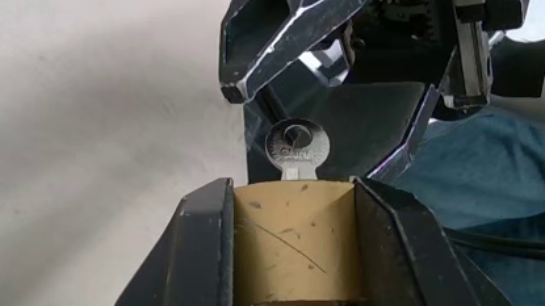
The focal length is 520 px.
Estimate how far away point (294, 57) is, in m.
0.092
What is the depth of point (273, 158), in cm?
11.9
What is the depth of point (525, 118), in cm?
33.5
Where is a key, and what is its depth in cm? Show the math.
Pixel: (298, 142)
Opposite edges: (267, 149), (328, 149)
Size in pixels = 328 − 267 = 61 px
Actual size ≈ 1.4 cm
Distance from the camera = focal length × actual size / size in pixels = 520 × 1.4 / 61 = 11.9 cm
